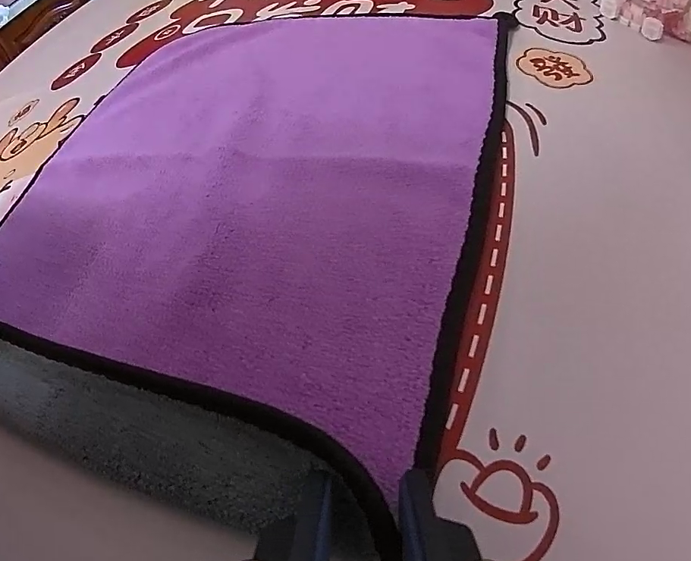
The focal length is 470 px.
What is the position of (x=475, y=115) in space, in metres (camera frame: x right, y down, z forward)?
(0.065, -0.087, 0.224)

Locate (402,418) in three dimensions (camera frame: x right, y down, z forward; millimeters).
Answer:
(18, 43, 139)

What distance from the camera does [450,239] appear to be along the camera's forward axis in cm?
17.8

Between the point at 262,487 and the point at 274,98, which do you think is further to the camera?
the point at 274,98

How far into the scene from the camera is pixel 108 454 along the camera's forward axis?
0.468 feet

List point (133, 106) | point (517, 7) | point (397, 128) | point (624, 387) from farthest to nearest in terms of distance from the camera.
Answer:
point (517, 7) → point (133, 106) → point (397, 128) → point (624, 387)

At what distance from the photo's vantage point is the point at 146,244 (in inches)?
7.98

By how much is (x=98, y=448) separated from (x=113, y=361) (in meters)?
0.034

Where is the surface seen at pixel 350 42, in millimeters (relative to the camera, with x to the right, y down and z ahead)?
(2, -165, 289)

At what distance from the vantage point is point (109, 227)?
216 millimetres

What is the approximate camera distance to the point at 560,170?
198mm

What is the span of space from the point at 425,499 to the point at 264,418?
0.056 metres

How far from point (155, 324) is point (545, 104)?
0.228 m

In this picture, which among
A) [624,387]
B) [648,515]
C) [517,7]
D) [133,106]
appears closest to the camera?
[648,515]

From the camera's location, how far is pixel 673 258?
0.537 feet

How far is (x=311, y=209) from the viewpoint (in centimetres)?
19.7

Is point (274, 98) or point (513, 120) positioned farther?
point (274, 98)

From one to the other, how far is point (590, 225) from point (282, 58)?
22.2cm

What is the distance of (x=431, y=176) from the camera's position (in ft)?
0.656

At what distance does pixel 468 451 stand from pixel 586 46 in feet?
0.992

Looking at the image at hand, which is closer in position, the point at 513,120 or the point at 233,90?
the point at 513,120

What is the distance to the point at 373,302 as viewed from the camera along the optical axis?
16.6 centimetres

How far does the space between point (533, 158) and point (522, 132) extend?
22 mm
